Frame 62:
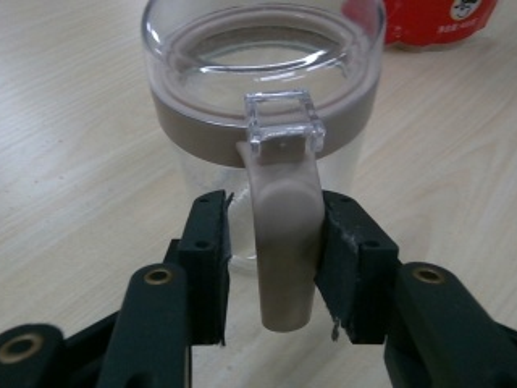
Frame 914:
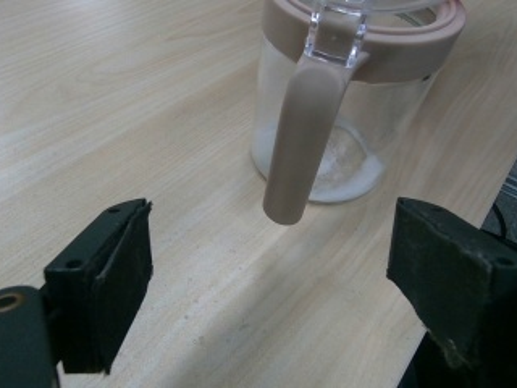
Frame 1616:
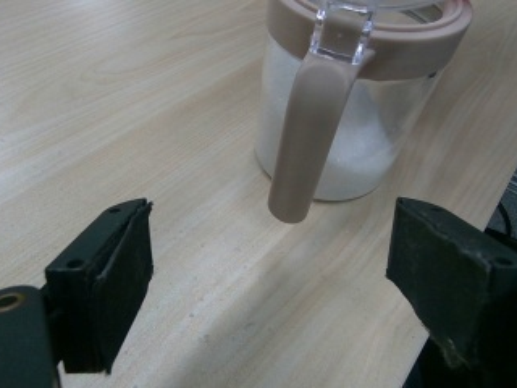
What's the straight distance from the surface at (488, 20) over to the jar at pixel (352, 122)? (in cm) 32.2
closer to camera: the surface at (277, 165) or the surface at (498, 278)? surface at (498, 278)
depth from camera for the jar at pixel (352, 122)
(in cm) 15.0
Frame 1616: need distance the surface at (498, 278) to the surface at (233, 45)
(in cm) 26.9
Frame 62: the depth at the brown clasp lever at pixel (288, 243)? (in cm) 8.9
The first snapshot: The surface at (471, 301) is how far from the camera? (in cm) 6.4
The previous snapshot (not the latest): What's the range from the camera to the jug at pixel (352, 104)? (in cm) 14.2
